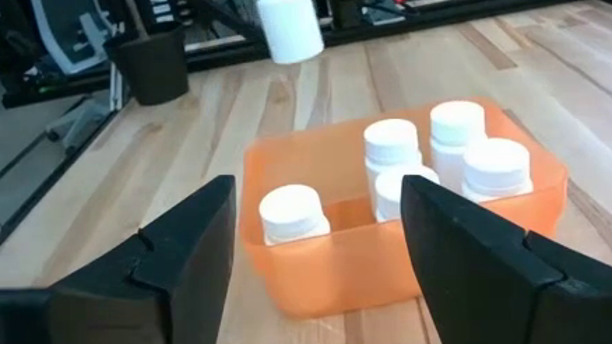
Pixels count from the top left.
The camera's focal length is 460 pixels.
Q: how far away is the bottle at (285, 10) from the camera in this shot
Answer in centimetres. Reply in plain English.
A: It's about 32.5 cm away.
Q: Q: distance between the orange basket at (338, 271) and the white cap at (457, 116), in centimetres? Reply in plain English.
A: About 11.8 cm.
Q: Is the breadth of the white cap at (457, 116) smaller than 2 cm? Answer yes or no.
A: No
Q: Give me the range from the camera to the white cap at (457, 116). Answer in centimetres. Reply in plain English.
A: 27.8 cm or so.
